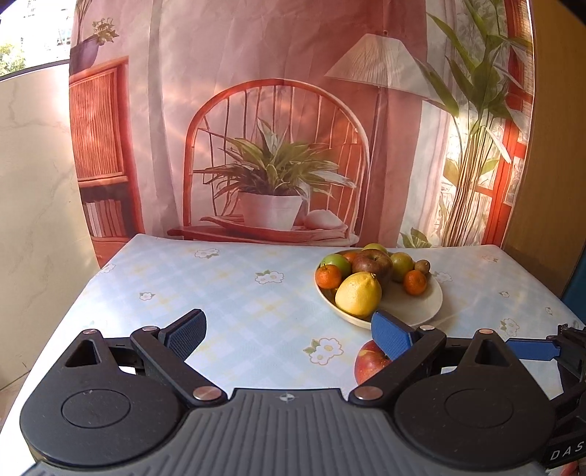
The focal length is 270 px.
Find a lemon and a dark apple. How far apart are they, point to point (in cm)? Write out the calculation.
Lemon: pixel (359, 294), depth: about 31.3 cm
Dark apple: pixel (371, 260), depth: about 36.9 cm
Offset in the image plane: about 5.0 cm
Depth offset = 36.9 - 31.3 = 5.6 cm
Distance = sqrt(offset in the image plane^2 + depth offset^2) = sqrt(5.0^2 + 5.6^2) = 7.5 cm
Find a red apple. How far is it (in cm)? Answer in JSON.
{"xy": [371, 359], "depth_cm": 22.7}
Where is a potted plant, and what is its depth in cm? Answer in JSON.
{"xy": [273, 175], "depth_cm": 57.2}
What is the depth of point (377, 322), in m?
0.12
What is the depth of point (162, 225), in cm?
62.7
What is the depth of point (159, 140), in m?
0.52
